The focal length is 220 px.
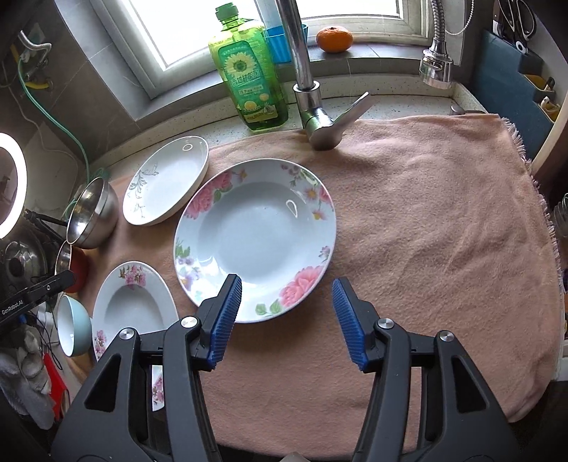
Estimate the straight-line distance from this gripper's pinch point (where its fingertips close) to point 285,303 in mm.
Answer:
55

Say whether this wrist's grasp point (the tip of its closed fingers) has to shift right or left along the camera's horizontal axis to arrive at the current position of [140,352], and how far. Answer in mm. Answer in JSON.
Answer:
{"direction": "left", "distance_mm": 57}

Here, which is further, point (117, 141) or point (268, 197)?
point (117, 141)

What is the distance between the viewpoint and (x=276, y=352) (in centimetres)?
18.4

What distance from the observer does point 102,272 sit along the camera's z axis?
285 mm

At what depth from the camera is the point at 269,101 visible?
327 millimetres

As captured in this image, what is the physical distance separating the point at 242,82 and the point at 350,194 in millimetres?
243

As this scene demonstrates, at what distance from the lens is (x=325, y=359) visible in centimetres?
17.2

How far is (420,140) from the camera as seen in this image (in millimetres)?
250

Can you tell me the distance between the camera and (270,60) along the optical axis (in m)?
0.27

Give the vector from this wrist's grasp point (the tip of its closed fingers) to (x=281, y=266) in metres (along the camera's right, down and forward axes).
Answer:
(-0.005, 0.005, 0.084)

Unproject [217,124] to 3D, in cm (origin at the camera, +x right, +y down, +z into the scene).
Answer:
(-15.2, -22.5, 44.0)

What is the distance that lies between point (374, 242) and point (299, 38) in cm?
24.4

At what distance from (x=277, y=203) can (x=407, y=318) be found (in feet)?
0.60

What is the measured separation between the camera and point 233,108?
0.42m

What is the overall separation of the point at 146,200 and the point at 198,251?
0.18 metres

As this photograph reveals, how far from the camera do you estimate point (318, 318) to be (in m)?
0.19

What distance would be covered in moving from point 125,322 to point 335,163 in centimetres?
36.0

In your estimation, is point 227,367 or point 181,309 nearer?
point 227,367

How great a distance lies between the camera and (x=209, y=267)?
22.6 cm

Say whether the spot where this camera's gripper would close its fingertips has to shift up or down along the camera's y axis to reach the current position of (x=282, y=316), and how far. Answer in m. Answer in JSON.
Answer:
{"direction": "down", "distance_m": 0.052}

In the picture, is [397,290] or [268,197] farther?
[268,197]

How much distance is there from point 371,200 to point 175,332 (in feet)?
0.73

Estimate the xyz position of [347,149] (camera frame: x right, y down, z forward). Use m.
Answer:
(0.080, -0.096, 0.264)

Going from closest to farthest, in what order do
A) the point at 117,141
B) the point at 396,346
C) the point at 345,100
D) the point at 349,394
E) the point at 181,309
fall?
the point at 396,346 < the point at 349,394 < the point at 181,309 < the point at 345,100 < the point at 117,141

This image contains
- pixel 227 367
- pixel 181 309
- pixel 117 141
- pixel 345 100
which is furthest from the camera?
pixel 117 141

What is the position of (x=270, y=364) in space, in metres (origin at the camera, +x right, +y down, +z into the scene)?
(-0.014, 0.135, 0.179)
